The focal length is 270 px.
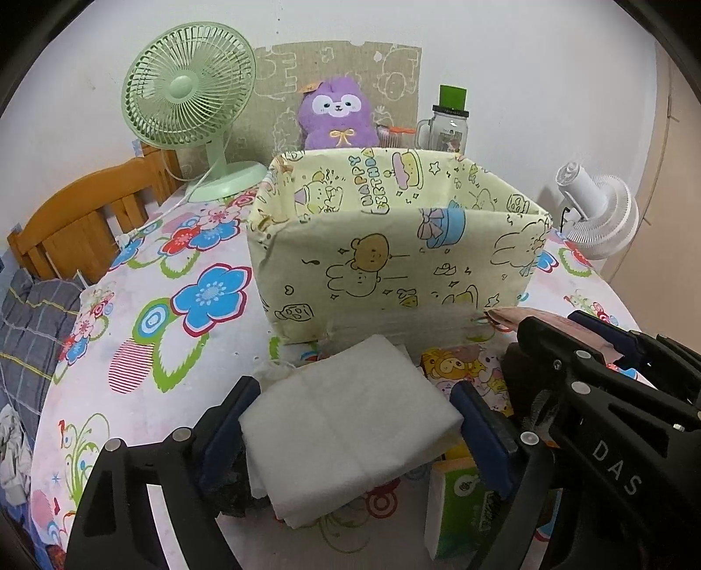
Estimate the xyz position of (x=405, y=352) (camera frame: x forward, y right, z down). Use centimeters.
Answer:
(15.9, 3.2, 2.8)

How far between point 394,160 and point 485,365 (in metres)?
0.206

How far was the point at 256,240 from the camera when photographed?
119 mm

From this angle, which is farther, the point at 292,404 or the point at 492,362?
the point at 492,362

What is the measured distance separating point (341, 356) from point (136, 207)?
70.8cm

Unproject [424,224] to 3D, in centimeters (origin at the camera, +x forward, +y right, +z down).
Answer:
(12.8, 3.6, -4.1)

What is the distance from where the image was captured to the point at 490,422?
77 millimetres

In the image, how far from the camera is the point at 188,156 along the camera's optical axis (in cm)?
46.9

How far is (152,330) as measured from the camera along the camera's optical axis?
0.650 feet

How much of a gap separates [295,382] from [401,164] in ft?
0.760

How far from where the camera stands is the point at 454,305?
0.580 ft

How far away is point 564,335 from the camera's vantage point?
90mm

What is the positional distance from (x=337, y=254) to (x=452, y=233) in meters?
0.062

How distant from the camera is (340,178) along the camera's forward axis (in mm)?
243

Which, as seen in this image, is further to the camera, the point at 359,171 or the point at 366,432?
the point at 359,171

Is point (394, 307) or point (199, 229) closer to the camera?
point (394, 307)

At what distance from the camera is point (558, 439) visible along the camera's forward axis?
0.054 m
